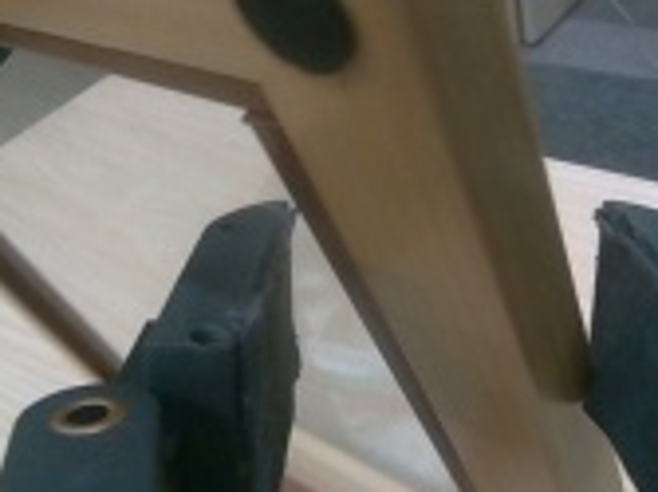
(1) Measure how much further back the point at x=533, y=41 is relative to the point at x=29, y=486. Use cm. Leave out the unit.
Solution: 181
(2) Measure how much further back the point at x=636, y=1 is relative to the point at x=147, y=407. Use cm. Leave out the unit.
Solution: 185
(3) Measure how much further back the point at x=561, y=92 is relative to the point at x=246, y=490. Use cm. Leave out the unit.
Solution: 163
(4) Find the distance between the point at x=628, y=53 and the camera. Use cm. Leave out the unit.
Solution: 176
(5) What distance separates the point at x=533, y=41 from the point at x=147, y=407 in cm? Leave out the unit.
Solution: 192
